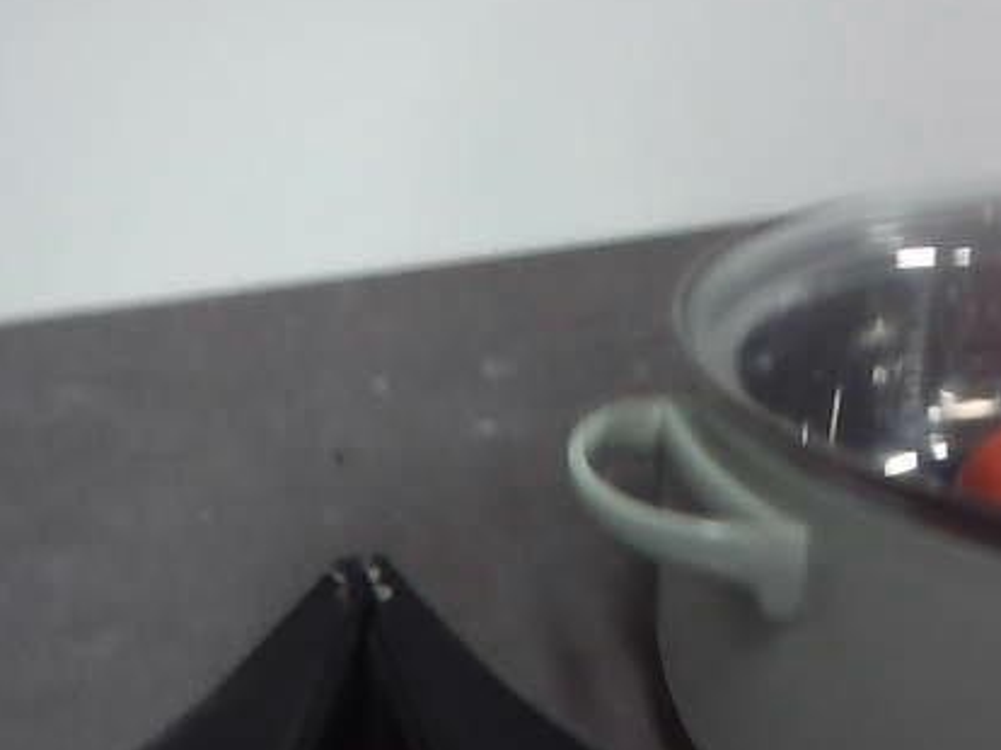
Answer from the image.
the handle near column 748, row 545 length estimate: 76 mm
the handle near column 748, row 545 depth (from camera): 251 mm
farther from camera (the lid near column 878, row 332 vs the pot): the lid
